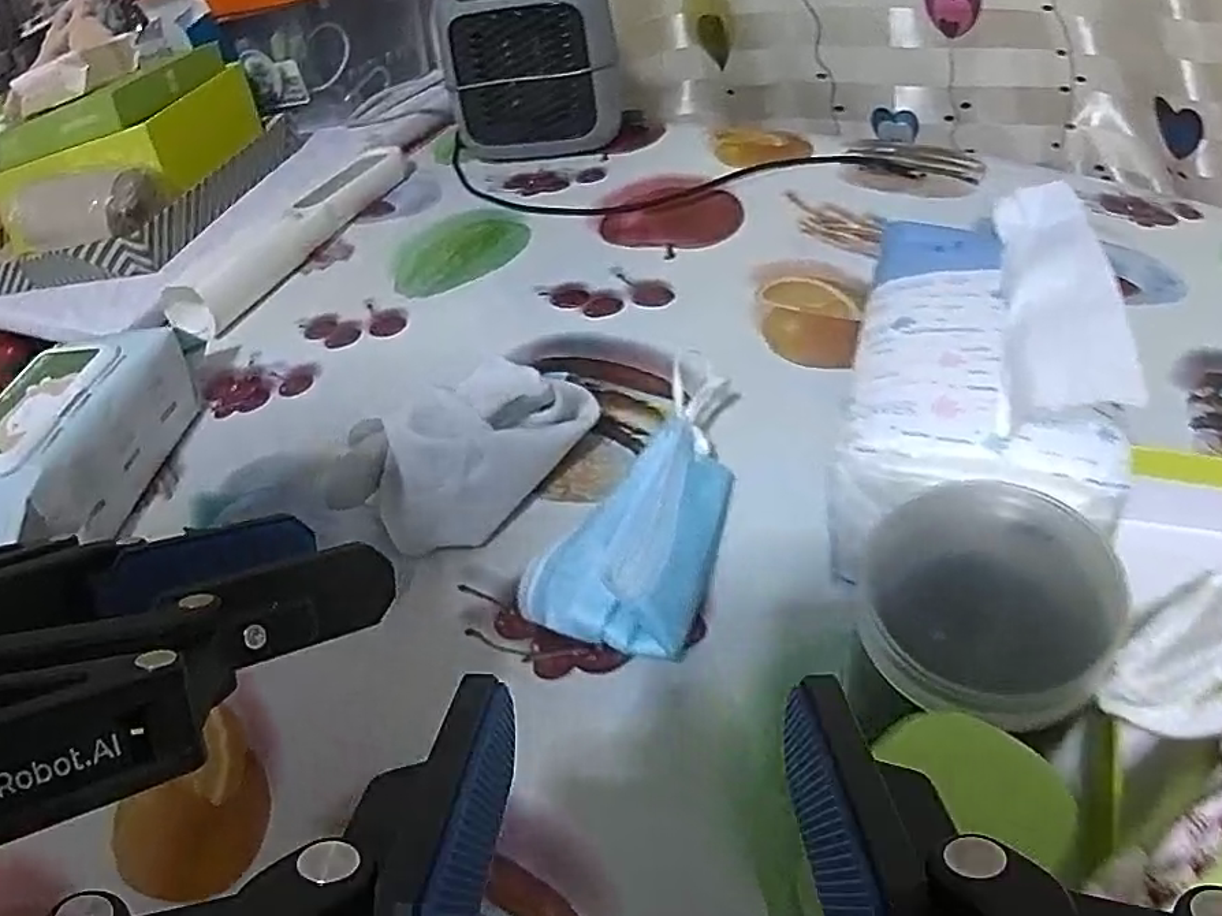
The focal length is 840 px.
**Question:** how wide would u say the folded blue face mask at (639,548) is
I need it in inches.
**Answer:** 1.8 in.

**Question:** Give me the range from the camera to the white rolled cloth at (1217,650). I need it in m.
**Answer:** 0.157 m.

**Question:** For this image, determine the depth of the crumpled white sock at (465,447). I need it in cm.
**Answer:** 27.4 cm.

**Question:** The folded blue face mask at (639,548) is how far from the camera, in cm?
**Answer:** 25.4 cm.

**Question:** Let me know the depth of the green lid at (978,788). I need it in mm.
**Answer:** 151 mm.

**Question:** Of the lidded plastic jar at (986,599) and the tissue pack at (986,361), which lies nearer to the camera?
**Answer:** The lidded plastic jar.

